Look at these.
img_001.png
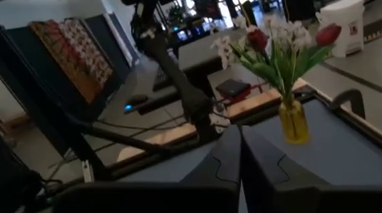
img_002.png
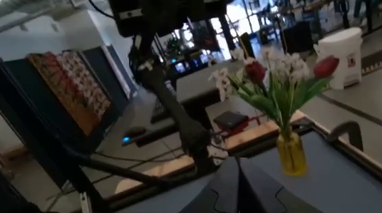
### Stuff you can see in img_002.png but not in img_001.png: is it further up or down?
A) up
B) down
A

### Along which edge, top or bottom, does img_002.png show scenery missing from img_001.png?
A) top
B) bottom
A

